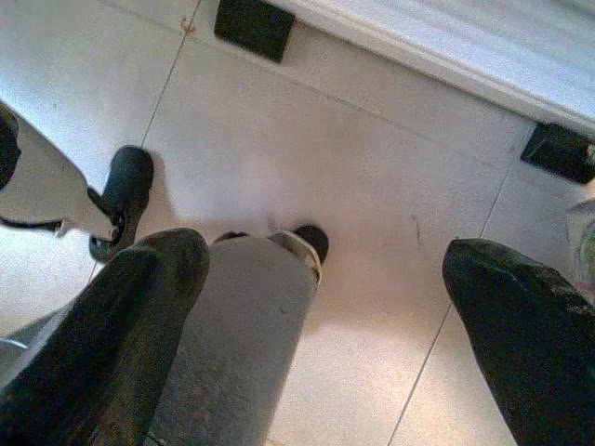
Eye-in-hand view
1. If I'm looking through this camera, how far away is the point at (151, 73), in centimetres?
That's 57.5 centimetres.
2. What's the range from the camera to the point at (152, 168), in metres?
Roughly 0.591 metres from the viewpoint.
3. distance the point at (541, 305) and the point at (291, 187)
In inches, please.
About 21.2 inches apart.
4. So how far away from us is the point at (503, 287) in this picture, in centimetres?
Looks like 7.5 centimetres.
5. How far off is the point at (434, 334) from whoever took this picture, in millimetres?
617 millimetres or so.
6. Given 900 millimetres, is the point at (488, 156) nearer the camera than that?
yes
